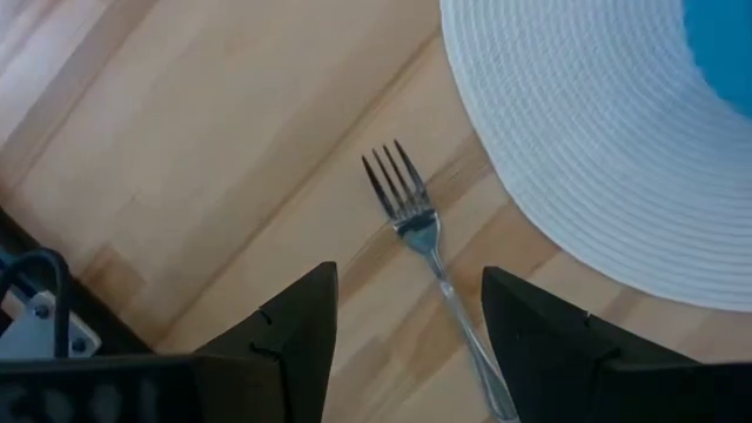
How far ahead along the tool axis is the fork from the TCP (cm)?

Approximately 12.8 cm.

